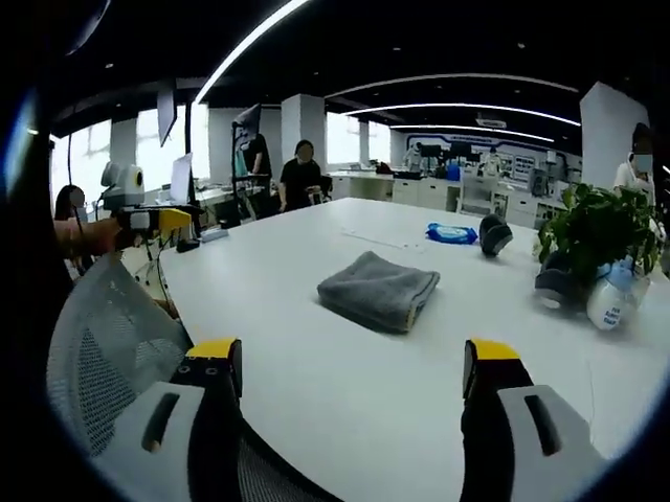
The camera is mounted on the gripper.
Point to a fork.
fork not visible

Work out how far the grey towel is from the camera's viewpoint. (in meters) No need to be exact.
0.4 m

